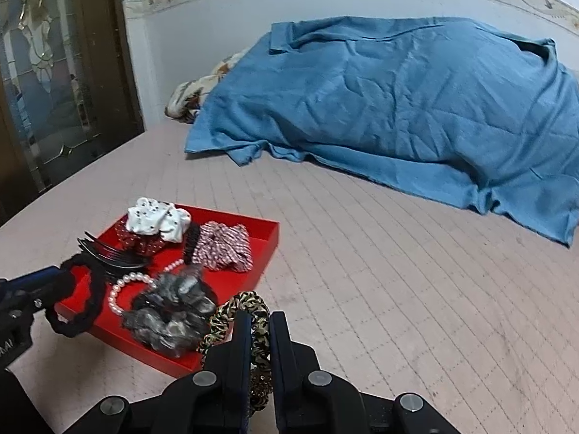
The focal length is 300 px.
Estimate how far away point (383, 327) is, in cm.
29.2
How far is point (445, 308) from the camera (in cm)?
29.9
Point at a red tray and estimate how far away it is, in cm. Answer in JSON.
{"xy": [104, 330], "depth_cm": 26.4}
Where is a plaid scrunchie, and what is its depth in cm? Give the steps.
Location: (223, 247)
Opposite edges: (197, 243), (250, 250)
Size in the image = √((250 − 197)² + (250 − 243)²) = 53 px
Actual size ≈ 6.7 cm
Depth = focal length × actual size / size in the image = 300 × 6.7 / 53 = 37.9 cm
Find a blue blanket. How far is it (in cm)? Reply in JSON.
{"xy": [455, 112], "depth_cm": 43.7}
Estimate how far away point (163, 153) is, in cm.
72.3
